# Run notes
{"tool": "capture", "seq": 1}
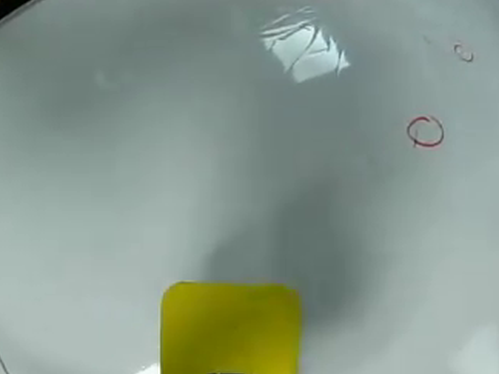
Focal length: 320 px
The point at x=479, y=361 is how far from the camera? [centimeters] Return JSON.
{"value_cm": 17.5}
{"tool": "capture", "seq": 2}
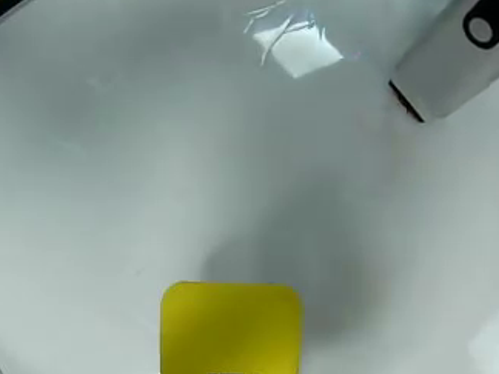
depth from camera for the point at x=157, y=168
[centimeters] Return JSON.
{"value_cm": 18.3}
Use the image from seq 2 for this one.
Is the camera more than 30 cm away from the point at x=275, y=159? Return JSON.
{"value": false}
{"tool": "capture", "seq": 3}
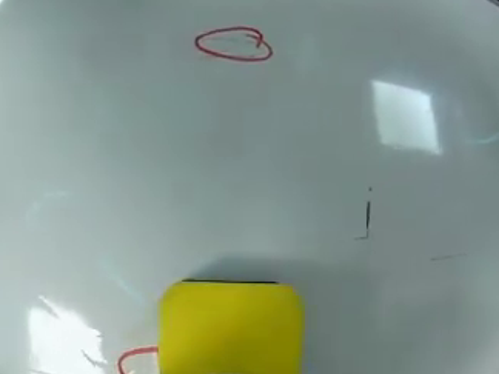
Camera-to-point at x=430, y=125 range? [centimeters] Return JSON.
{"value_cm": 15.9}
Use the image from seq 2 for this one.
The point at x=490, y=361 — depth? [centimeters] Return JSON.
{"value_cm": 15.8}
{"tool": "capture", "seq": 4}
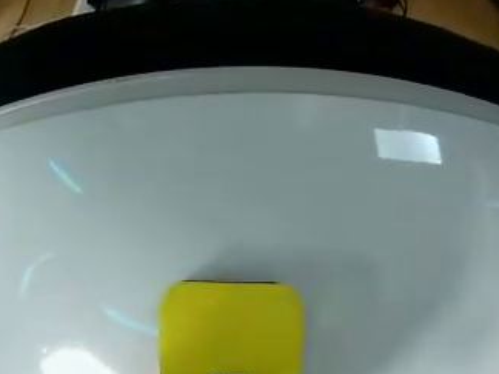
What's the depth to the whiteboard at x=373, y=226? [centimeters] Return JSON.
{"value_cm": 13.9}
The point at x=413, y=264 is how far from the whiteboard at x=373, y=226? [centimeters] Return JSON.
{"value_cm": 2.7}
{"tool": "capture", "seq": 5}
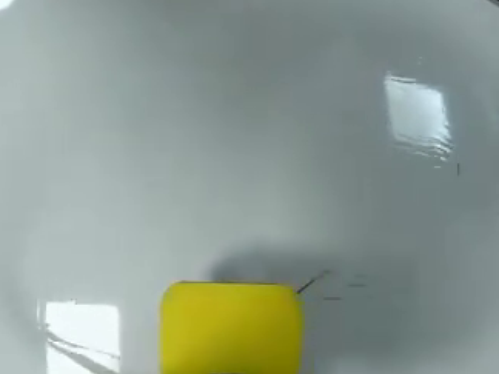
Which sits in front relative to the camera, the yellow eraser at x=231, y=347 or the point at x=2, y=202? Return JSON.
{"value": "yellow eraser at x=231, y=347"}
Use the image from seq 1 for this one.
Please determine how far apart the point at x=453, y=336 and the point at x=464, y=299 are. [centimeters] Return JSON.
{"value_cm": 2.8}
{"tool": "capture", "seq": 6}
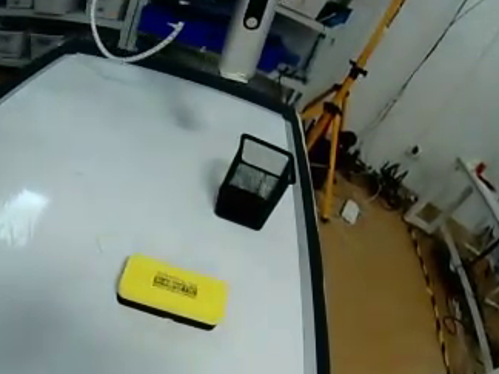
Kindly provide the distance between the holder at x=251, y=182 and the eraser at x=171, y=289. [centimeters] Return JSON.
{"value_cm": 17.1}
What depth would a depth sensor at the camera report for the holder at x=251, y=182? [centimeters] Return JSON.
{"value_cm": 41.3}
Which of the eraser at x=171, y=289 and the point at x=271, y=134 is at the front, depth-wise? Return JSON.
{"value": "eraser at x=171, y=289"}
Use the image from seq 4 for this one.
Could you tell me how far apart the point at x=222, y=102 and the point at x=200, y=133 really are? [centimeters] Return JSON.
{"value_cm": 1.9}
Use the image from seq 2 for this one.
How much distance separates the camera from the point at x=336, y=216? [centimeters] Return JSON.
{"value_cm": 18.1}
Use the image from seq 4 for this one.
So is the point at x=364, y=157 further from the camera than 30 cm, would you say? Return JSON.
{"value": false}
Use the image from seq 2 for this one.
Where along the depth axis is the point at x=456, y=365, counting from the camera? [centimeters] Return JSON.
{"value_cm": 15.6}
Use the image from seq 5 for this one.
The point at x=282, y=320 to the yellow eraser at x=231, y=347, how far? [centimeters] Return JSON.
{"value_cm": 1.8}
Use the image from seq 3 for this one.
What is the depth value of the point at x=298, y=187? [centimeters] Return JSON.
{"value_cm": 14.1}
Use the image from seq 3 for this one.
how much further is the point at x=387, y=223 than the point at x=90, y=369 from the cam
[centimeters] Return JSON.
{"value_cm": 3.0}
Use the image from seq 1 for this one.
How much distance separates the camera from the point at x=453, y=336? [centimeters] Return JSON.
{"value_cm": 17.9}
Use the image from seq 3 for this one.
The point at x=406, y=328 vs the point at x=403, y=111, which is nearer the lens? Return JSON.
{"value": "point at x=406, y=328"}
